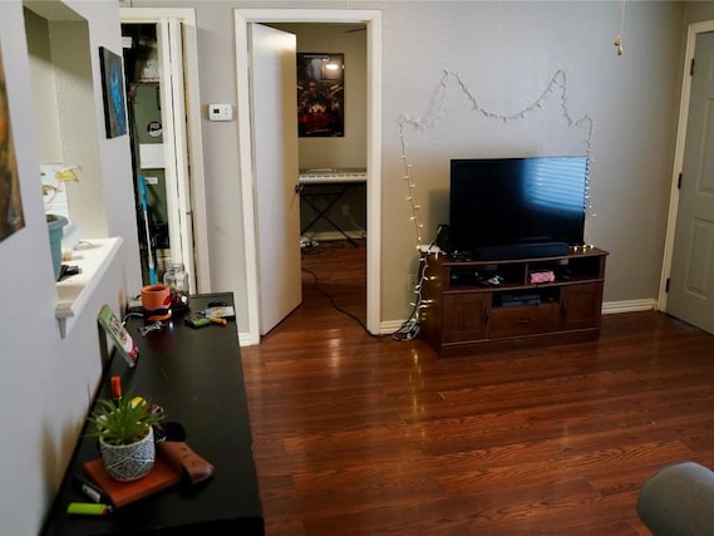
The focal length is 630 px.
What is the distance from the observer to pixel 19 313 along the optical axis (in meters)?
1.13

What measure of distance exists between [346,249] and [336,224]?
1.68 ft

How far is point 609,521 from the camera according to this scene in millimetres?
2338

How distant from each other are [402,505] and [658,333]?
8.77ft

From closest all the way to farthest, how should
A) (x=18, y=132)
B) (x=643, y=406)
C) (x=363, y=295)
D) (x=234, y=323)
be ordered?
(x=18, y=132) → (x=234, y=323) → (x=643, y=406) → (x=363, y=295)

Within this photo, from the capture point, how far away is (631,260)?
461 centimetres

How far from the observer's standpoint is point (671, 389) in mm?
3440

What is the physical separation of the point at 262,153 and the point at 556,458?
2.49 m

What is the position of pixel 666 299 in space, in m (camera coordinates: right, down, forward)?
(2.28, 0.23, 4.68)

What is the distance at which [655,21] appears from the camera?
13.8ft

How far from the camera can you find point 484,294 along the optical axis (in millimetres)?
3826

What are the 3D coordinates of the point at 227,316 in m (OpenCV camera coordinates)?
(-0.49, 0.19, 2.37)

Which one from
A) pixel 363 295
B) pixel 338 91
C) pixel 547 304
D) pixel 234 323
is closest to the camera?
pixel 234 323

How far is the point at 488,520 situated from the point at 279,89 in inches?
118

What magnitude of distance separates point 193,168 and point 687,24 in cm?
337

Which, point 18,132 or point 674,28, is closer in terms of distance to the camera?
point 18,132

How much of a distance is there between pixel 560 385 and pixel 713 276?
1.58 m

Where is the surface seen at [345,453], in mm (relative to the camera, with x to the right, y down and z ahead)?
(-50, 822, 2785)

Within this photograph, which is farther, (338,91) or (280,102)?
(338,91)

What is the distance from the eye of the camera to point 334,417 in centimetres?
311

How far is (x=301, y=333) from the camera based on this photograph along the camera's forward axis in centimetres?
426

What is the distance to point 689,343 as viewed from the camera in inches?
162

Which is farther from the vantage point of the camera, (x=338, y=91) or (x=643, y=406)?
(x=338, y=91)
